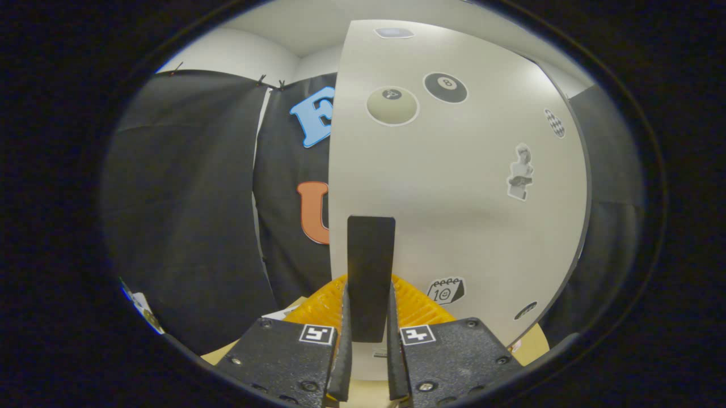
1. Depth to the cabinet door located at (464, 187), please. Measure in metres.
Around 0.147 m.
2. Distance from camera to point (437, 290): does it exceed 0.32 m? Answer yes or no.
No
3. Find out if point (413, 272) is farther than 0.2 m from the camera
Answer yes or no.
No
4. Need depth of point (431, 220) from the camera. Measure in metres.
It's roughly 0.151 m from the lens.
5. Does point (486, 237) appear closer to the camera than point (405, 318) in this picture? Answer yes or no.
No
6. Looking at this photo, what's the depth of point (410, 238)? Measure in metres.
It's roughly 0.152 m from the lens.
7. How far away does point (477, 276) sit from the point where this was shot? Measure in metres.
About 0.153 m from the camera.
